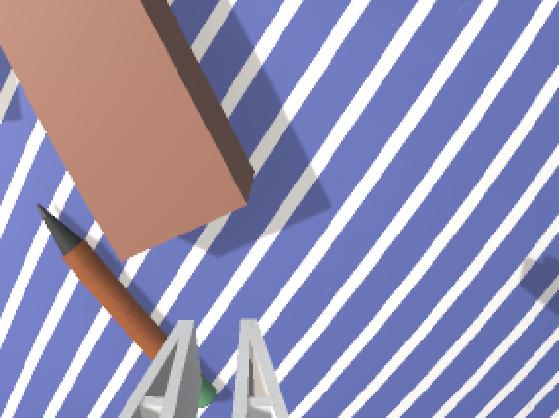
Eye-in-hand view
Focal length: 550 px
Say the depth of the marker near [114, 295]. Report lengths in mm. Answer in JSON.
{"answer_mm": 250}
Say the depth of the block near [120, 93]. Report lengths in mm. Answer in JSON.
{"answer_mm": 187}
Say the depth of pixel [287, 73]. Report lengths in mm. Answer in JSON.
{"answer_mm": 226}
Say the depth of pixel [83, 403]. Report lengths in mm. Answer in JSON.
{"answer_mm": 290}
Say the depth of pixel [514, 156]. Report lengths in mm. Answer in JSON.
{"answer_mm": 236}
Say the depth of pixel [46, 383]. Report lengths in mm. Answer in JSON.
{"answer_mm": 287}
So which is further, pixel [261, 75] or pixel [81, 354]? Answer in JSON.
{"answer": "pixel [81, 354]"}
